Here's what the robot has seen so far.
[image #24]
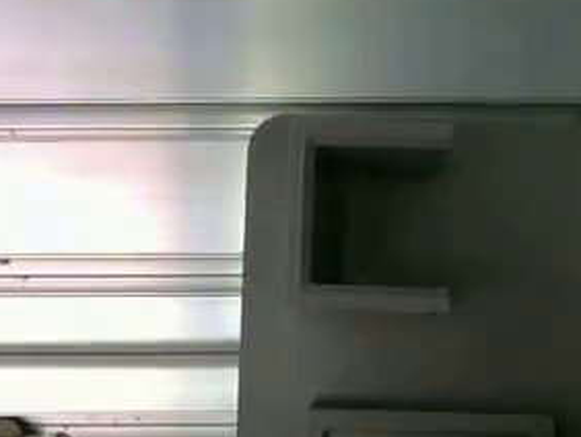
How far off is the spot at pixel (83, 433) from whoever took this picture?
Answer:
21 cm.
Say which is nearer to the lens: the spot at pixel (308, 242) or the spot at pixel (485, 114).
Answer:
The spot at pixel (308, 242).
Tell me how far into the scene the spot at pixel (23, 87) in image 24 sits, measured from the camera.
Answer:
22 cm.
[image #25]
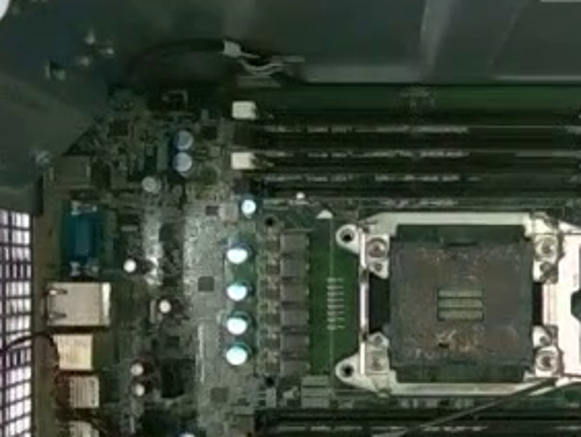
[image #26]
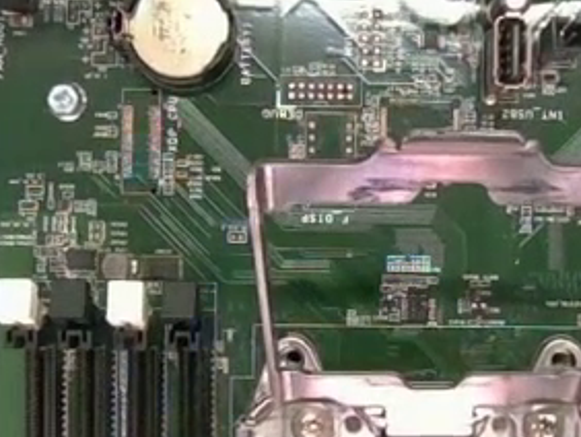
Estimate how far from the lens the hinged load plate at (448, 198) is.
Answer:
17 cm.
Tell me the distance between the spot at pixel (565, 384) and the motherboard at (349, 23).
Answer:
9 cm.
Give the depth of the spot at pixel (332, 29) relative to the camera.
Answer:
17 cm.
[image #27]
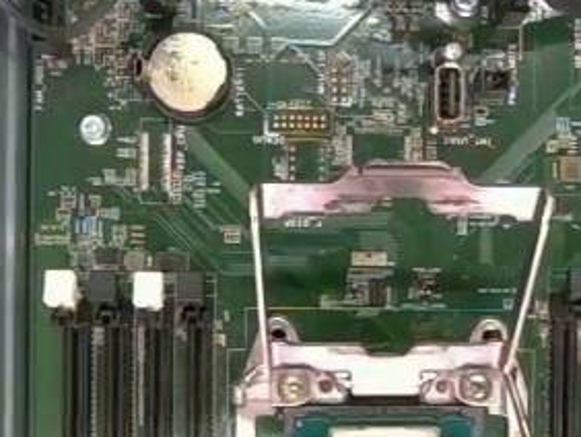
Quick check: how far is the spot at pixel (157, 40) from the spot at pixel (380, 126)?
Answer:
6 cm.
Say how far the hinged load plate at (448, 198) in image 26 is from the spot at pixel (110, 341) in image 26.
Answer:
7 cm.
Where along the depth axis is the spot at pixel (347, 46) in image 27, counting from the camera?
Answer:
22 cm.
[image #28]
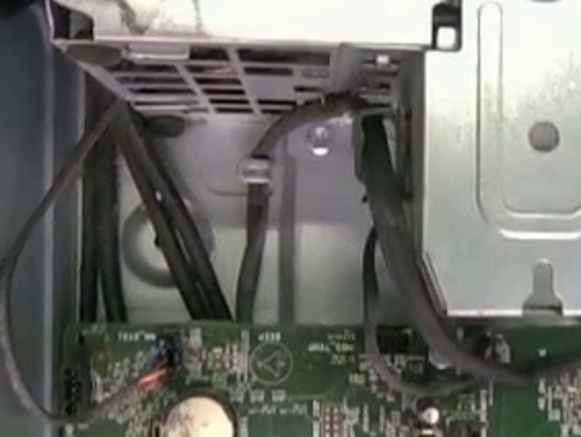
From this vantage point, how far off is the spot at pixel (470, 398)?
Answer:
24 cm.
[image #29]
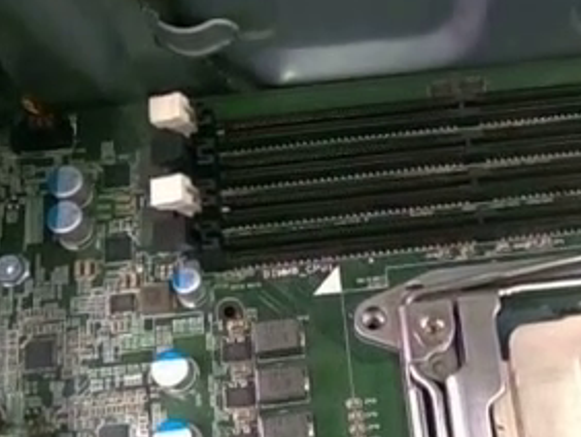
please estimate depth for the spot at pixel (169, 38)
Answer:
19 cm.
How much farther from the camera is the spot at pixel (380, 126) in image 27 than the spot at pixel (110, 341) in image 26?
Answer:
5 cm.
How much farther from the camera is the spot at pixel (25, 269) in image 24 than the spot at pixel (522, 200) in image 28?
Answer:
6 cm.
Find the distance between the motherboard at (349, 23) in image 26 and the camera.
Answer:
17 cm.
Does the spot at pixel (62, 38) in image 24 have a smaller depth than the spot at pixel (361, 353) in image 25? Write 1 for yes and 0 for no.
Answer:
1
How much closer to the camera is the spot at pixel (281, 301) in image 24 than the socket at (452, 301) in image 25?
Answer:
13 cm.
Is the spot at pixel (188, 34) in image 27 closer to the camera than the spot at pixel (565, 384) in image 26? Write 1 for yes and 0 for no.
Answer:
0
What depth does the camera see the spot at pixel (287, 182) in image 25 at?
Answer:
34 cm.
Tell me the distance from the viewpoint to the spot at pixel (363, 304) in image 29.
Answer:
19 cm.
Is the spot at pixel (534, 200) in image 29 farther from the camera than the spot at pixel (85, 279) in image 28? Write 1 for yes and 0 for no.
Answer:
0
